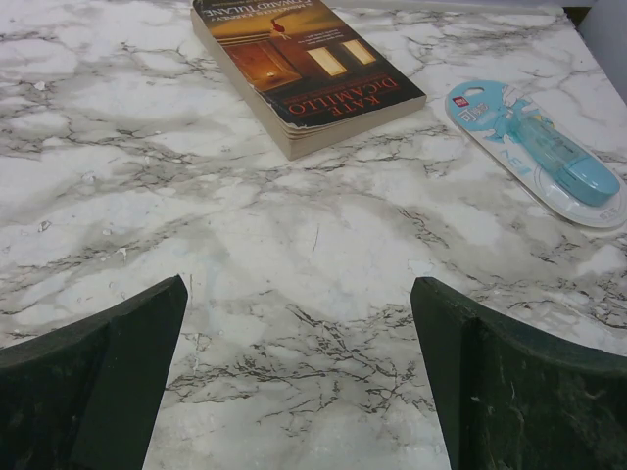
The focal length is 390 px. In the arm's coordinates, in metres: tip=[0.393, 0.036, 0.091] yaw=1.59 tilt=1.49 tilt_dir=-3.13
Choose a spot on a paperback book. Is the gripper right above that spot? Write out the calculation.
Paperback book: pixel (305, 69)
Going straight down, the gripper lands at: (297, 349)
Offset right in the image ≈ 0.004 m
Offset up in the image ≈ 0.226 m
Image right, in the arm's axes = (cos(yaw), sin(yaw)) = (cos(1.59), sin(1.59)) = (-0.019, 1.000)
Image up, in the arm's axes = (-sin(yaw), cos(yaw)) = (-1.000, -0.019)
Move = offset right × image right + offset up × image up = 0.004 × (-0.019, 1.000) + 0.226 × (-1.000, -0.019) = (-0.226, 0.000) m
Target = tip + move = (0.393, 0.036) + (-0.226, 0.000) = (0.167, 0.036) m
Length of the move = √((-0.226)² + 0.000²) = 0.226 m
Lined up (within 0.02 m)? 0.226 ≥ 0.02, so no
